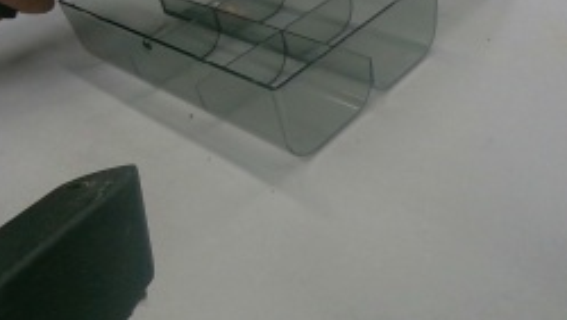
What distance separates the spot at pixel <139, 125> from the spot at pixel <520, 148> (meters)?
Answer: about 0.196 meters
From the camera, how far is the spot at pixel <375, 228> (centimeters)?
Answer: about 19.3 centimeters
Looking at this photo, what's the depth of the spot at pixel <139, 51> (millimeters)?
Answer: about 272 millimeters
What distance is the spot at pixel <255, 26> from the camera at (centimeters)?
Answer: about 28.9 centimeters
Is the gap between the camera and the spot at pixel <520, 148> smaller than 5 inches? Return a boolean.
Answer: false
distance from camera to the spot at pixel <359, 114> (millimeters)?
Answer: about 249 millimeters
